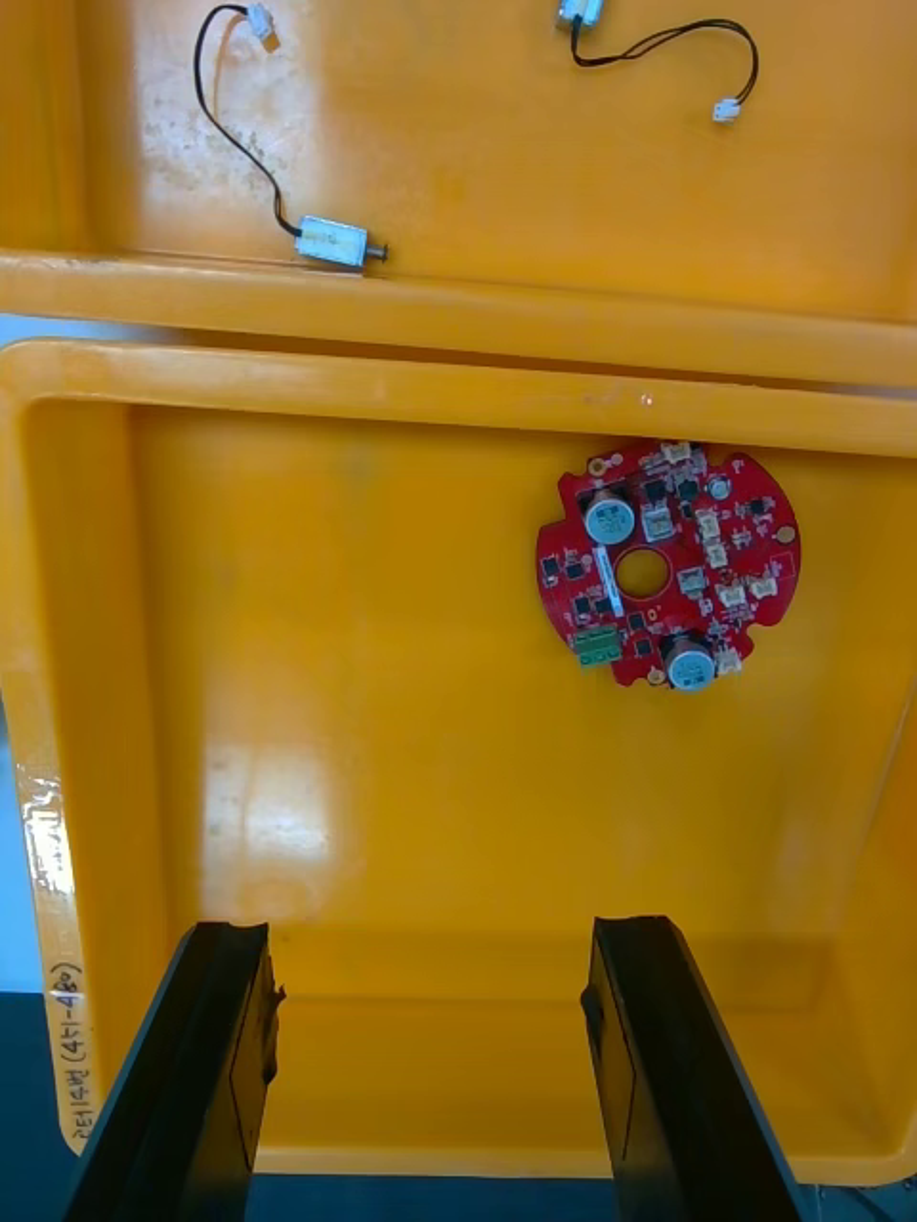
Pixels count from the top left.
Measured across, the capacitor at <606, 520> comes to 0.6 in.
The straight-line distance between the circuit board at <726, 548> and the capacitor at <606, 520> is 1.9 in.
